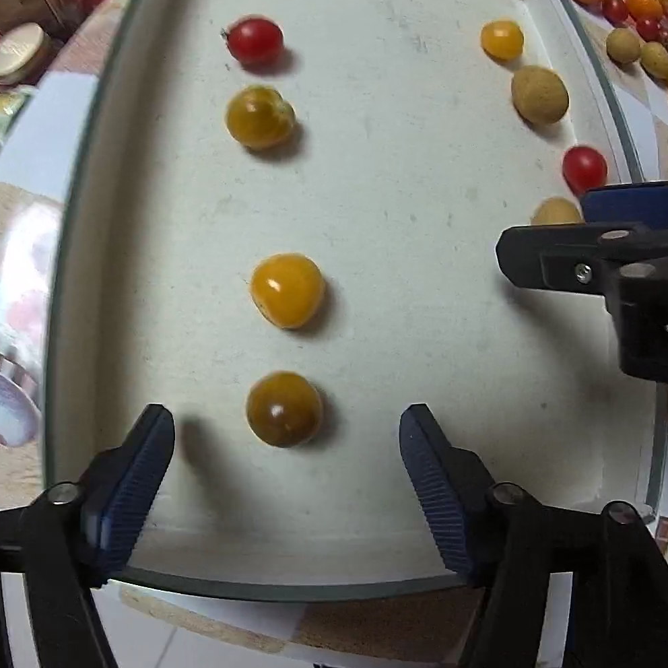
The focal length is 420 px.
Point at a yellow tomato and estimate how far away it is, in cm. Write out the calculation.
Pixel: (287, 291)
Edges: (260, 261), (315, 316)
Size in the image = √((315 - 260)² + (316 - 261)²) = 78 px
Physical size ≈ 2.3 cm
Distance = focal length × physical size / size in the image = 420 × 2.3 / 78 = 12.4 cm
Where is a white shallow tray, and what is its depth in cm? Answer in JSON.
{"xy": [351, 557], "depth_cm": 11.6}
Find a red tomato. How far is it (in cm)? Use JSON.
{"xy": [255, 40], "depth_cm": 13.8}
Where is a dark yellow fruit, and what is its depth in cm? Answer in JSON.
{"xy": [260, 117], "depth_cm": 12.8}
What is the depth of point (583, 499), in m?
0.129
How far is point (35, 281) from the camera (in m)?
0.141
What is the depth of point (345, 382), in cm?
13.3
